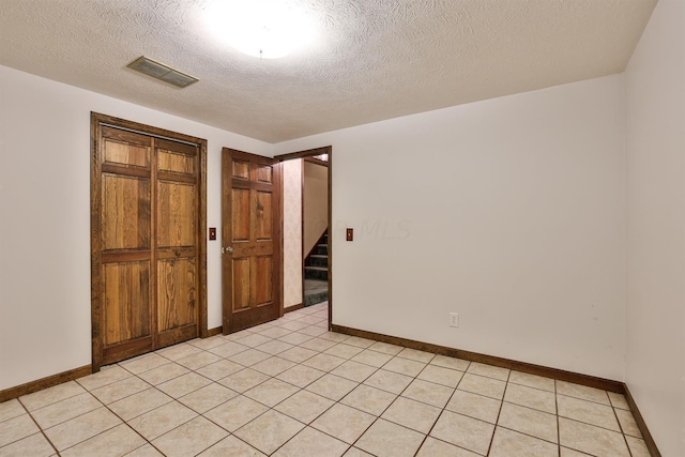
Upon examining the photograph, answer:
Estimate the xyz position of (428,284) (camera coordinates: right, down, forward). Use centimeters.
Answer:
(86, 55, 328)

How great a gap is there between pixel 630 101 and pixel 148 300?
4.30 metres

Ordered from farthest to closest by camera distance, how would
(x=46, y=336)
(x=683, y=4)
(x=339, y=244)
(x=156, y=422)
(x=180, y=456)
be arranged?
(x=339, y=244)
(x=46, y=336)
(x=156, y=422)
(x=180, y=456)
(x=683, y=4)

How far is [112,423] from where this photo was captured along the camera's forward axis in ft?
6.84

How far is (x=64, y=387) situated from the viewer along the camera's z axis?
100.0 inches

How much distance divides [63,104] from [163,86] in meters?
0.80

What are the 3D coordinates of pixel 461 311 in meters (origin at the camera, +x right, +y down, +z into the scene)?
(1.12, 0.78, 3.09)

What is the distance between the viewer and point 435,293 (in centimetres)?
324

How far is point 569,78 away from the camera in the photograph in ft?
8.26

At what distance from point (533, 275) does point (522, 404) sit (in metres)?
1.00

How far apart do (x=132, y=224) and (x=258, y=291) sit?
164 centimetres

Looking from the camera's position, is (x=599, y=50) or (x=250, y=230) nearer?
(x=599, y=50)

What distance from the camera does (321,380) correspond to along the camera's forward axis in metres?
2.67

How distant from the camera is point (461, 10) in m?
1.74

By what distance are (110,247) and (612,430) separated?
3.97 meters

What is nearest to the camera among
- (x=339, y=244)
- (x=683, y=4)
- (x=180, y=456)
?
(x=683, y=4)

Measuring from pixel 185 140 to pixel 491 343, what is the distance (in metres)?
3.62

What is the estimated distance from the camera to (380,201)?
361cm

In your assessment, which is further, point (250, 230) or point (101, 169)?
point (250, 230)

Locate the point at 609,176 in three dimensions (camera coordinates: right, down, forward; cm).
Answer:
(200, -39, 247)

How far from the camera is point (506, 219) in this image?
2859 millimetres

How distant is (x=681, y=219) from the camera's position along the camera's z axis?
142cm

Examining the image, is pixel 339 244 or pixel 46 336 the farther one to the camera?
pixel 339 244
